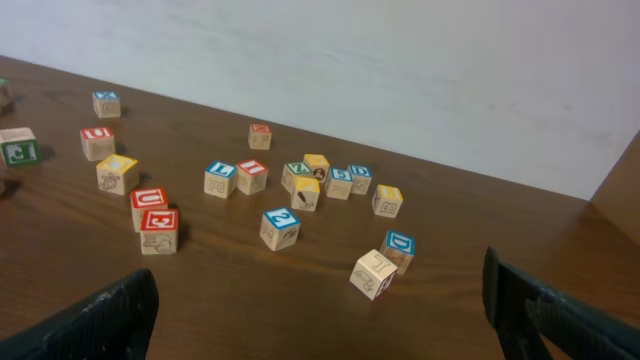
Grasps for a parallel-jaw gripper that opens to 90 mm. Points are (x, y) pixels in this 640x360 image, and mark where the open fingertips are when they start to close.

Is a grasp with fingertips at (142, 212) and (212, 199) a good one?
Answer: No

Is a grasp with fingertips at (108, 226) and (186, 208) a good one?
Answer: Yes

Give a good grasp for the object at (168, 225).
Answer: [[123, 235], [185, 221]]

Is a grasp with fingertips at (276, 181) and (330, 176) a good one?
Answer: Yes

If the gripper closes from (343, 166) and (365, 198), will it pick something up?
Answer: No

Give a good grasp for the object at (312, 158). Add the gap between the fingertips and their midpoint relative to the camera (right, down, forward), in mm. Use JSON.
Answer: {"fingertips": [[291, 211], [321, 195]], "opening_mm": 60, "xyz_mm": [-12, 31, 409]}

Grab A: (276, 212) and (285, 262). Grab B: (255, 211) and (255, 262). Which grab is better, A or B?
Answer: A

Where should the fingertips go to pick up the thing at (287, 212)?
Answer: [[249, 242], [303, 225]]

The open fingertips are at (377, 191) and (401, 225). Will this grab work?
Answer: Yes

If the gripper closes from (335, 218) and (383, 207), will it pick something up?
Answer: No

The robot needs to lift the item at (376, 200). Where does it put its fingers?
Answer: [[359, 202], [408, 209]]

